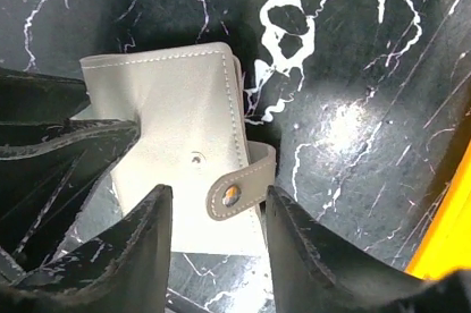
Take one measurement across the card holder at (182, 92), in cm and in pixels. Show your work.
Actual size ≈ 10.2 cm
Opposite edges: (160, 49), (217, 252)
Size in the image = √((217 - 160)² + (252 - 49)²) = 211 px
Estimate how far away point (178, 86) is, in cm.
19.4
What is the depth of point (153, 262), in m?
0.103
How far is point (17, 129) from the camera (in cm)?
14.8
